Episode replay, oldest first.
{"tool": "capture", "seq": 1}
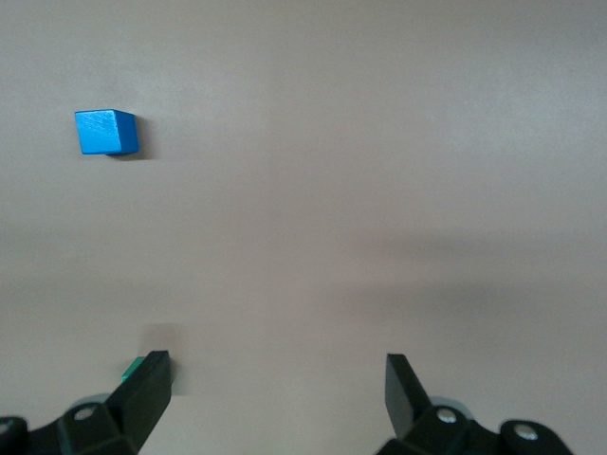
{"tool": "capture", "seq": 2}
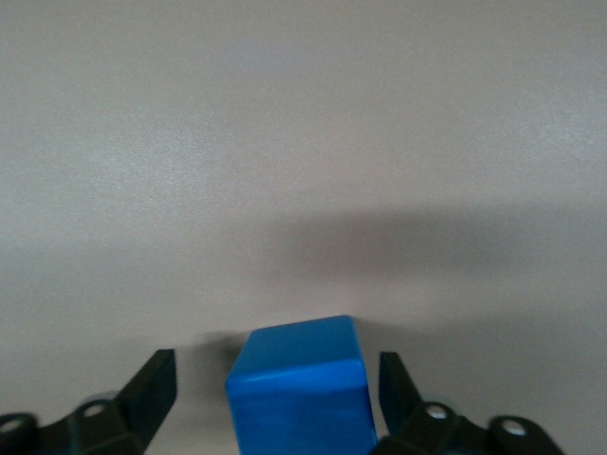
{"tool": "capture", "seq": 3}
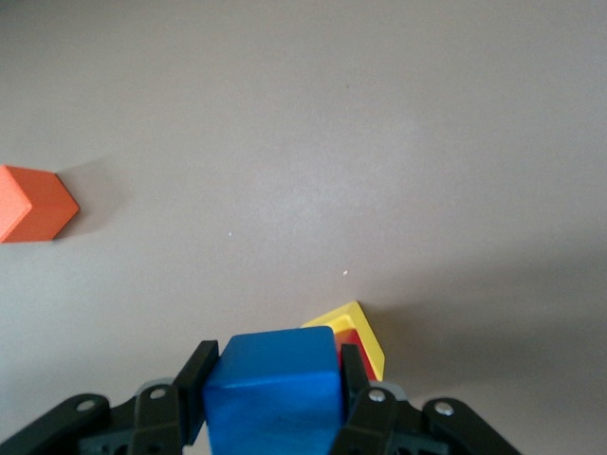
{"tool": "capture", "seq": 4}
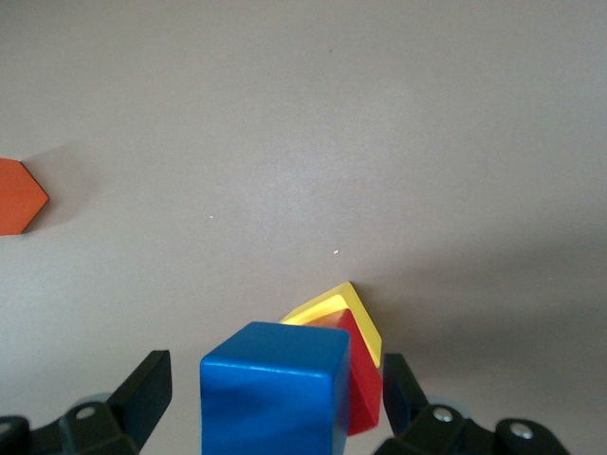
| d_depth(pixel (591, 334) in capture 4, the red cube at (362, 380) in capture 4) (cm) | 6.0 |
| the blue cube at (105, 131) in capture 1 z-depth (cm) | 43.0 |
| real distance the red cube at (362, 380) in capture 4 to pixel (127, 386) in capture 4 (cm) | 10.1 |
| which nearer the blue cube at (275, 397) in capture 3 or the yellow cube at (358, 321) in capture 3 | blue cube |
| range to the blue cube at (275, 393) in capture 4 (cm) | 12.7 |
